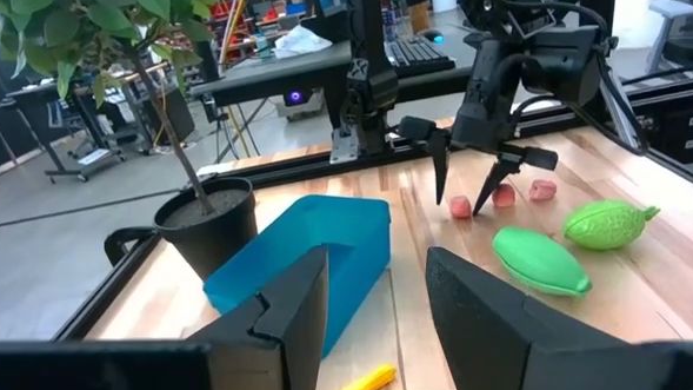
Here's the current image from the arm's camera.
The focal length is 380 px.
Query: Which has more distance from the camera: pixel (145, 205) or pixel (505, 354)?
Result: Pixel (145, 205).
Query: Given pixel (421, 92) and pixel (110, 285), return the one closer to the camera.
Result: Pixel (110, 285).
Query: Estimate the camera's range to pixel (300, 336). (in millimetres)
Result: 68mm.
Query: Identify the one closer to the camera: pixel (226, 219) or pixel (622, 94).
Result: Pixel (226, 219).
